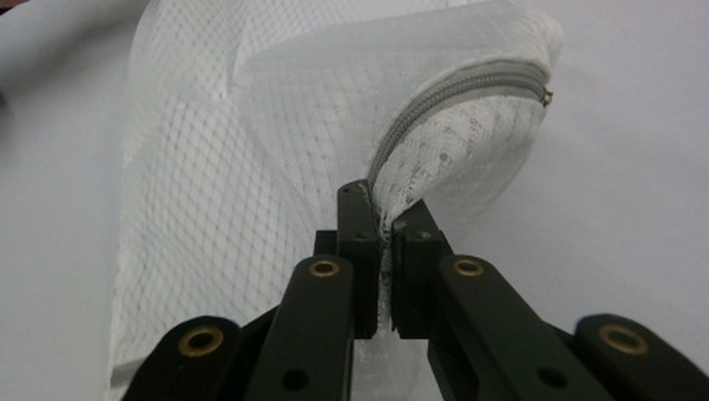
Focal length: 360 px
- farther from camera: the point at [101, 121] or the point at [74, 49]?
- That's the point at [74, 49].
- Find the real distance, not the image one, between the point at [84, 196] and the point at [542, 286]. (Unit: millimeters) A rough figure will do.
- Straight line: 275 mm.
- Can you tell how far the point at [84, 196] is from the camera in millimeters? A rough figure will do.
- Maybe 238 mm.
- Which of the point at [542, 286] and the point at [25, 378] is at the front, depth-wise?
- The point at [542, 286] sits closer.
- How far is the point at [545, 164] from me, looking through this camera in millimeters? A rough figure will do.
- Somewhere near 182 mm.
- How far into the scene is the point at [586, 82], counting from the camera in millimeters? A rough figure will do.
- Its depth is about 200 mm.
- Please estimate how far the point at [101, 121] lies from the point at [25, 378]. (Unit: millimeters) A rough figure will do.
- Estimated: 174 mm.
